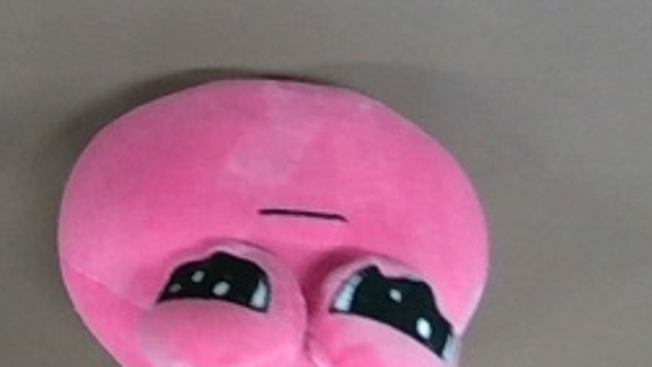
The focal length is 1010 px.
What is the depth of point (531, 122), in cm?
50.3
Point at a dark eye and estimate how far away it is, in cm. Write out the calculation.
Position in the image: (391, 301)
Edges: (346, 283), (451, 326)
Size in the image = √((451 - 346)² + (326 - 283)²) = 113 px
True size ≈ 4.3 cm
Distance from the camera = focal length × true size / size in the image = 1010 × 4.3 / 113 = 38.4 cm
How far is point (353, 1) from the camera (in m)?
0.49
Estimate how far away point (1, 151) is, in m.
0.52
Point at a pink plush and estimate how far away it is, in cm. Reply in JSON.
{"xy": [275, 244], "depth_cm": 39.1}
